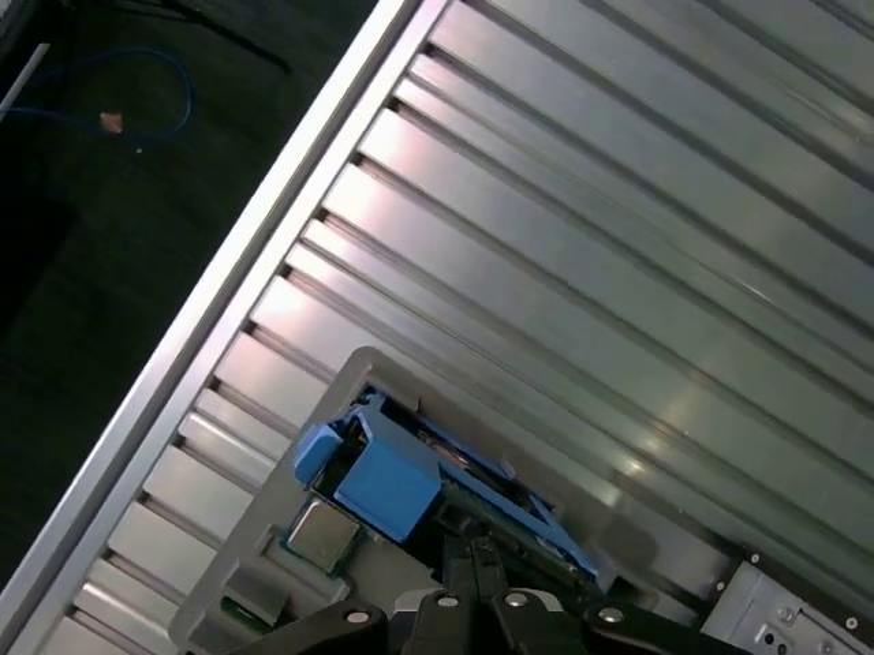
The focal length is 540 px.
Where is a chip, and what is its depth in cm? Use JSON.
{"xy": [321, 535], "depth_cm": 30.0}
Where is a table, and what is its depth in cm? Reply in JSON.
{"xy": [615, 272], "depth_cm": 32.5}
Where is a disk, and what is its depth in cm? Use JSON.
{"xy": [389, 486], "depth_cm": 16.4}
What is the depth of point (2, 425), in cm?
111.4
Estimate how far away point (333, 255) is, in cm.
32.2
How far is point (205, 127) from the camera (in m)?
1.127
